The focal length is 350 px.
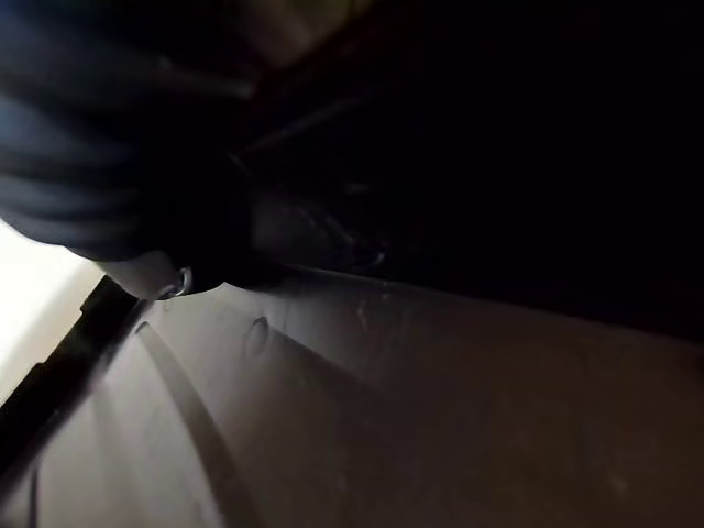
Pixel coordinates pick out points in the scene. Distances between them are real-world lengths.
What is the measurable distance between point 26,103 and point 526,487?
15.6 centimetres

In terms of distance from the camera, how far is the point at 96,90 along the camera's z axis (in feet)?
0.29

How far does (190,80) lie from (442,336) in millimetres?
102

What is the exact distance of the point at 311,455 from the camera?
0.12 meters

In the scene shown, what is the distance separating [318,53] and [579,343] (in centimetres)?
9.5

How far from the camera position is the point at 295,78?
0.09 metres

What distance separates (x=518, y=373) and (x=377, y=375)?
4.4 cm

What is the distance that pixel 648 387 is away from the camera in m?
0.07

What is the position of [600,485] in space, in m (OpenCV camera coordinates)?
(0.056, 0.043, 0.073)

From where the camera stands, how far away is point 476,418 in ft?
0.31

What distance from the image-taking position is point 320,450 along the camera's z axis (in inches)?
4.80

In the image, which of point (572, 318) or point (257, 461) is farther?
point (257, 461)

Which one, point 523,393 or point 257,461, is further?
point 257,461

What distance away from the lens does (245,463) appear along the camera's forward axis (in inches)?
5.54

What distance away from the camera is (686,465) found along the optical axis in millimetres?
65

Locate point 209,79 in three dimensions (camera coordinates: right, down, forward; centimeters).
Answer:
(-3.3, -5.3, 9.2)

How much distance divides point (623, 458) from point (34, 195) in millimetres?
170

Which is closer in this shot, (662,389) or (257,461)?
(662,389)

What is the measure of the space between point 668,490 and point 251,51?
132 millimetres

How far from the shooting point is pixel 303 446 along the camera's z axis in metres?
0.13

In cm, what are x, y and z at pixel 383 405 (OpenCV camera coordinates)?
(1.6, 4.1, 11.3)
